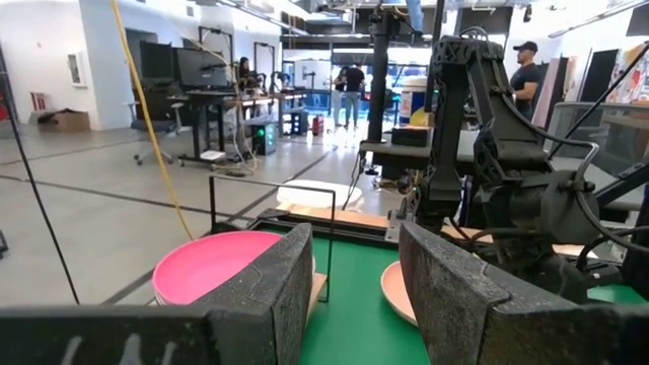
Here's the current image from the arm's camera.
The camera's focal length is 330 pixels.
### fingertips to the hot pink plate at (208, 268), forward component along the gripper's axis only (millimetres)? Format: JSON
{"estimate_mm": 288}

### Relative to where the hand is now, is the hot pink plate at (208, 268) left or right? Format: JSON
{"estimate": "left"}

